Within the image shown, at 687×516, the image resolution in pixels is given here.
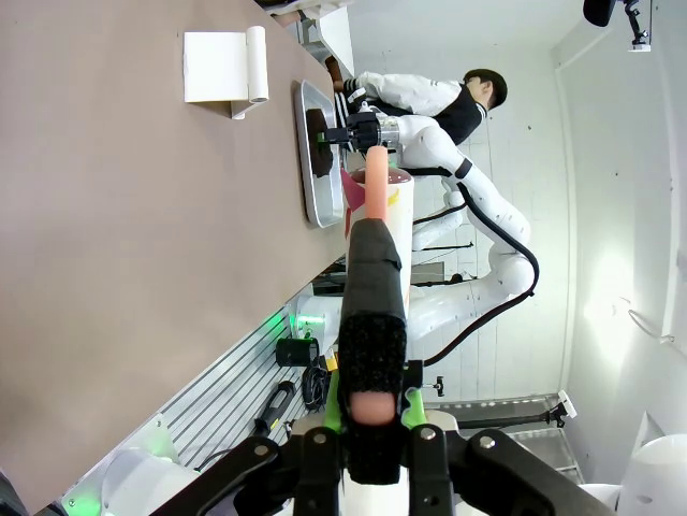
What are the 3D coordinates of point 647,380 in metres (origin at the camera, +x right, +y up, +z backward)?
(2.185, -0.834, -2.106)

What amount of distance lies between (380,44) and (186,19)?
4.119m

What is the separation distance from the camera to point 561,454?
317.1 cm

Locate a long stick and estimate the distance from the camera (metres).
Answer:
(374, 313), 0.104 metres

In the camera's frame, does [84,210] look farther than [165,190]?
No

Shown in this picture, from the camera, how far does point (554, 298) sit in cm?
387.4

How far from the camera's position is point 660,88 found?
69.25 inches

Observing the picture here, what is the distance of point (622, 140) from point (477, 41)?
1.980 meters

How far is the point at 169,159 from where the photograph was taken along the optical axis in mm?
408

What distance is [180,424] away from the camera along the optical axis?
588 millimetres

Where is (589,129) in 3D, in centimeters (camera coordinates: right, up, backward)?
(230.8, 125.9, -300.3)

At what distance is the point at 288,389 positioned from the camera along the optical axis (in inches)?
39.84

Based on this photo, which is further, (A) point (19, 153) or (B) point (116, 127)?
(B) point (116, 127)

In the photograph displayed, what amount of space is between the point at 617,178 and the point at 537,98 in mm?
1482

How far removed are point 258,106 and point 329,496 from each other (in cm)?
68.4

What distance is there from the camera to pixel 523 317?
4.014 m

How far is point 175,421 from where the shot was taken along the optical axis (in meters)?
0.575

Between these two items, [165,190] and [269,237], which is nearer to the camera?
[165,190]
